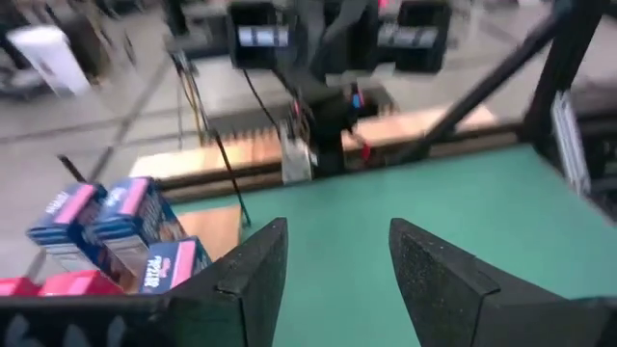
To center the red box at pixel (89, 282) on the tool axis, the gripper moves 190 millimeters to the left and 110 millimeters down.
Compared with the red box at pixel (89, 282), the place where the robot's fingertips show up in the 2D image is higher.
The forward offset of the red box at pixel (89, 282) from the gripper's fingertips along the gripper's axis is 108 millimeters.
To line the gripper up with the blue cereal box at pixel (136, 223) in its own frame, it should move 184 millimeters to the left and 93 millimeters down.
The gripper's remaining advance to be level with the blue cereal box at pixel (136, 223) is 176 millimeters.
